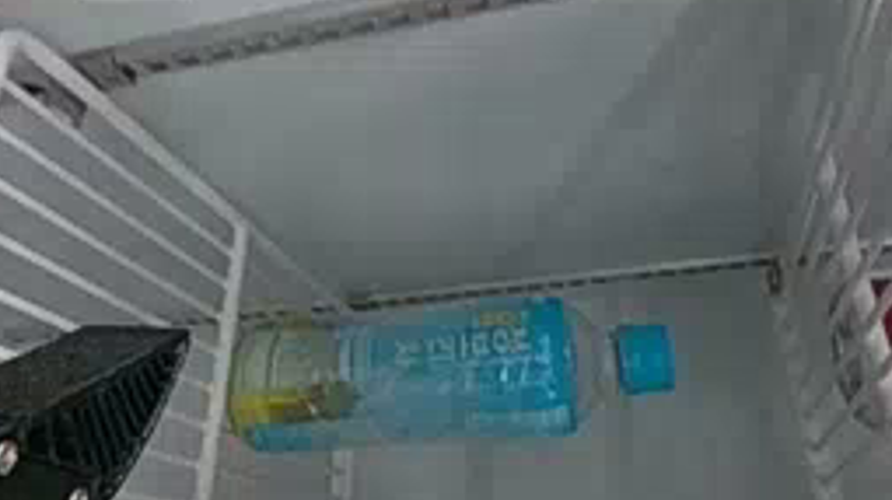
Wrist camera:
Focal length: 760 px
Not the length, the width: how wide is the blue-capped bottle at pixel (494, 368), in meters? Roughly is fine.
0.06 meters
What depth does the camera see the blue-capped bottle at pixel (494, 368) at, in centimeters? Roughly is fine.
32 centimeters
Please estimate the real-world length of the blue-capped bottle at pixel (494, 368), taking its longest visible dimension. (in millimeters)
202 millimeters
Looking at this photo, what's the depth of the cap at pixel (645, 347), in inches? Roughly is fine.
13 inches
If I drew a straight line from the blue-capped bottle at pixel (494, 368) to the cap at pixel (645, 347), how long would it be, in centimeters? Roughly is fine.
7 centimeters
